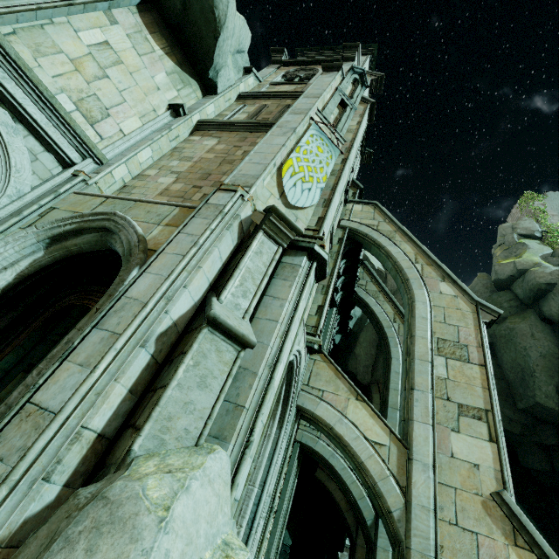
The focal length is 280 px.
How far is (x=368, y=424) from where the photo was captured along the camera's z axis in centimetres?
750

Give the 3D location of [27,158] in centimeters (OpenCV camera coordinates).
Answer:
(-564, -271, 626)

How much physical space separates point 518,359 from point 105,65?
22.6 meters

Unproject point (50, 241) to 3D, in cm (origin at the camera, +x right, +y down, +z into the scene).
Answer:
(-445, -74, 543)

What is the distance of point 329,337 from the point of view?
567 inches

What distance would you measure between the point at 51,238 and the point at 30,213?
1053 millimetres

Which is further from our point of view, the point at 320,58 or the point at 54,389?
the point at 320,58

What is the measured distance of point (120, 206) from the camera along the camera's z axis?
583 cm

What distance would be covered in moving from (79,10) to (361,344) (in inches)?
758

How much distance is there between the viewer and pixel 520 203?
80.8 feet

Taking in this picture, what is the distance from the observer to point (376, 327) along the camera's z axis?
47.5 ft

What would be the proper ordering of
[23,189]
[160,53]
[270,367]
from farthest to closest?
[160,53]
[23,189]
[270,367]

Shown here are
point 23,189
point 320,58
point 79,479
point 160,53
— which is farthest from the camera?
point 320,58

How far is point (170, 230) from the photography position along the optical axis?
16.7ft

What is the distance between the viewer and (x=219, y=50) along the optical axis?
10.3m

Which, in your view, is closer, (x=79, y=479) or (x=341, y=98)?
(x=79, y=479)

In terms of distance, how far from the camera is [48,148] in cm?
665

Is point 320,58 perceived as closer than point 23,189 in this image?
No

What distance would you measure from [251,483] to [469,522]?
15.7 ft

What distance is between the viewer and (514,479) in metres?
16.7

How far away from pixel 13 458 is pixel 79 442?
1.63 feet

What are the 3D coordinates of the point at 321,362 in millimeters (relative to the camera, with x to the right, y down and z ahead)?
(1338, 2607, 8828)

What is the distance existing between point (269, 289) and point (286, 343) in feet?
3.72
